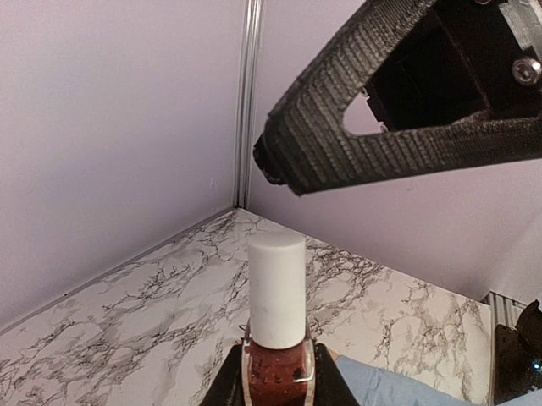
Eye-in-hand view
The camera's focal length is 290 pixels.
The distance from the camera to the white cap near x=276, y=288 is 7.1 cm.
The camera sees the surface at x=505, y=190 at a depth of 45.9 cm.
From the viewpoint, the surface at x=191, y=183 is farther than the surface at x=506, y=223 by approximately 20.6 cm.
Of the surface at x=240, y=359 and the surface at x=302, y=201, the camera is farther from the surface at x=302, y=201.
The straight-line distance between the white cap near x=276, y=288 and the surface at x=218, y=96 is 67.3 cm.
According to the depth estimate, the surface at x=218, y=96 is 65.9 cm from the camera.
